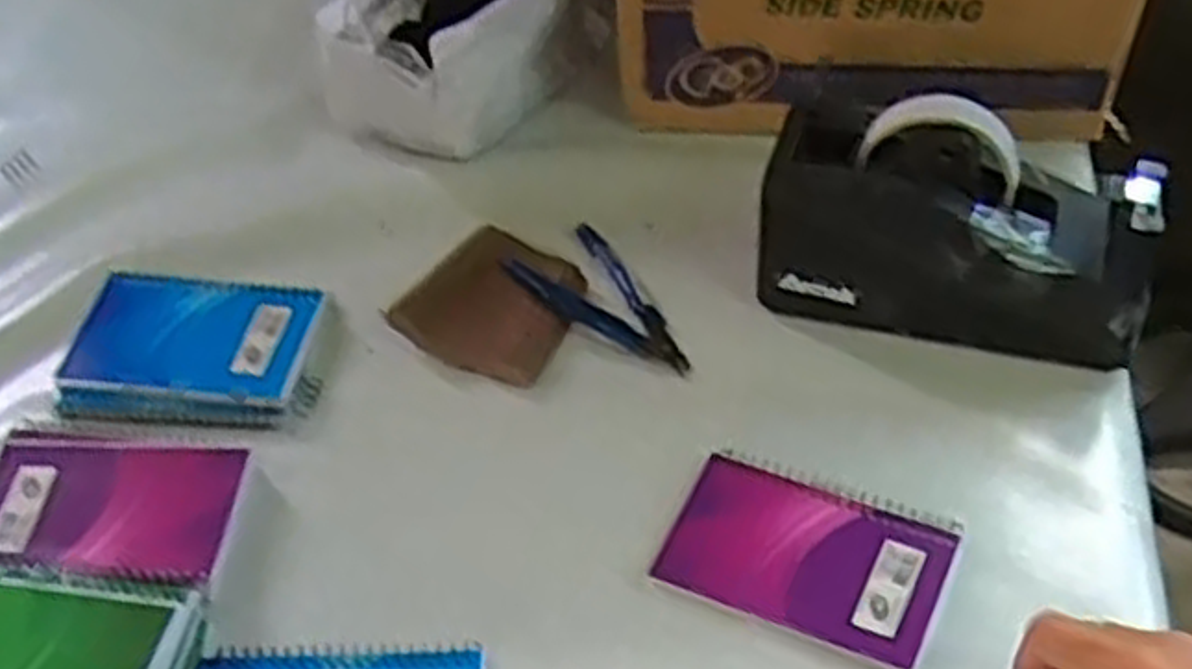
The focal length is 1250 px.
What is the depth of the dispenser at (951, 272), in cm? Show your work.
Edge pixels: (759, 195), (1153, 264)
True size across the view ≈ 20.8 cm
Apparent size = √((1153 − 759)² + (264 − 195)²) = 400 px
Depth = focal length × true size / apparent size = 1250 × 20.8 / 400 = 65.0 cm
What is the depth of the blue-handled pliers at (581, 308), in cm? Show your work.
Edge pixels: (503, 262), (689, 370)
True size across the view ≈ 11.9 cm
Apparent size = √((689 − 503)² + (370 − 262)²) = 215 px
Depth = focal length × true size / apparent size = 1250 × 11.9 / 215 = 69.2 cm
